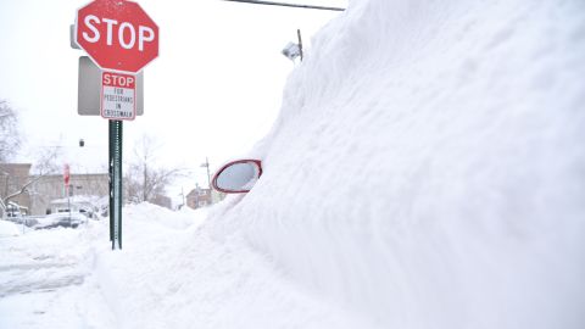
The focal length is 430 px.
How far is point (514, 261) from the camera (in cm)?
95.6
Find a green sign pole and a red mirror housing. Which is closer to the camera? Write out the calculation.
Green sign pole: at (116, 183), depth ≈ 333.4 cm
Red mirror housing: at (238, 176), depth ≈ 211.0 cm
Compare the depths: 211.0 < 333.4
Answer: red mirror housing
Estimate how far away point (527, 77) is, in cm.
102.9
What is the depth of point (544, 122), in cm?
97.3
